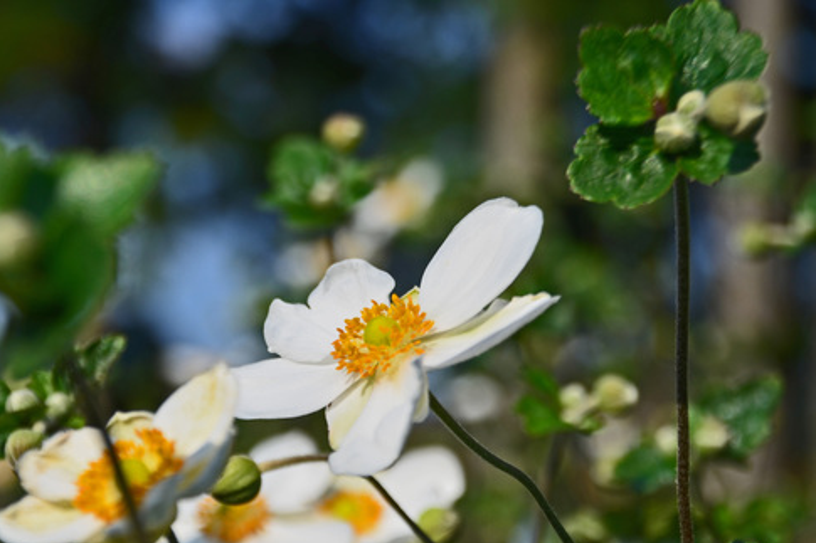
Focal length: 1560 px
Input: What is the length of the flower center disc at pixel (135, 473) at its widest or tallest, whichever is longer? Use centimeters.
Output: Approximately 2.1 cm.
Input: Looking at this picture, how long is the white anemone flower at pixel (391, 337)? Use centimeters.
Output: Approximately 6.9 cm.
